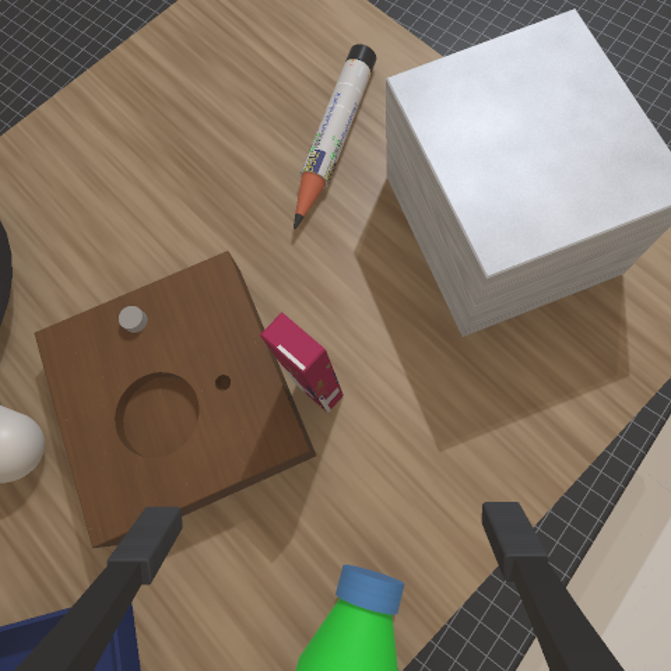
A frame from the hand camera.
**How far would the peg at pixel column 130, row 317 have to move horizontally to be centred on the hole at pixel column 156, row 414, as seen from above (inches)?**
2

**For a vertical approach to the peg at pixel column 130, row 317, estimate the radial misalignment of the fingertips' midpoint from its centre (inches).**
6

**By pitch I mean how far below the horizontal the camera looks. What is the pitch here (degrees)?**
72

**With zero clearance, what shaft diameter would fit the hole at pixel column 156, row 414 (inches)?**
2

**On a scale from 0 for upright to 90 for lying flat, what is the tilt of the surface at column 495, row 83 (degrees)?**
90

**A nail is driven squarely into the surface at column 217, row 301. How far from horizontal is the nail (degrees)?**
90

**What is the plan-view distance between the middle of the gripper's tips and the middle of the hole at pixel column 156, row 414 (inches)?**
4

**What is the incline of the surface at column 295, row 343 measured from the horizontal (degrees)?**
0

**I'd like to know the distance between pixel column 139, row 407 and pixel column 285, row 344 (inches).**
5

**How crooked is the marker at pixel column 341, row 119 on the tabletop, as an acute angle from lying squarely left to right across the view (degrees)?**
71

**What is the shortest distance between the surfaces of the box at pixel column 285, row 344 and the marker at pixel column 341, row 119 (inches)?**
3

